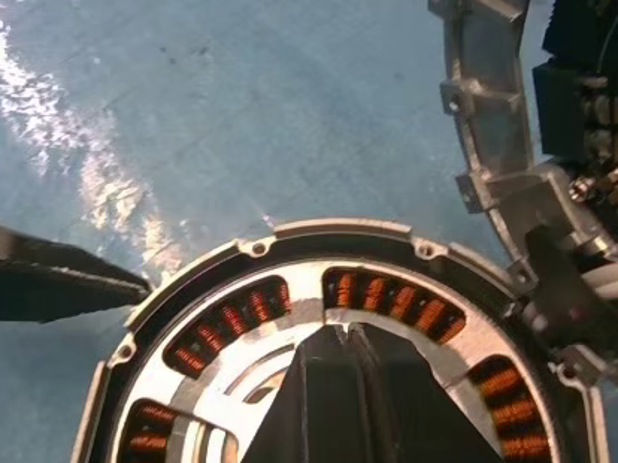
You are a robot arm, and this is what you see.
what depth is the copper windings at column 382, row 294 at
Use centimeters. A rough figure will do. 12 centimeters or so.
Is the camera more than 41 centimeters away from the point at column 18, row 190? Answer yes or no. no
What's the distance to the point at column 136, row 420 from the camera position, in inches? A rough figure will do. Estimated at 5 inches.
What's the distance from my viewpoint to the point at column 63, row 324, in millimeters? Around 161 millimeters.
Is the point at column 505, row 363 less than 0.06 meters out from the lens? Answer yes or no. no
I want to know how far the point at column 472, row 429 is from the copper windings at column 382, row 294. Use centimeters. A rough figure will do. Best guess: 5 centimeters.
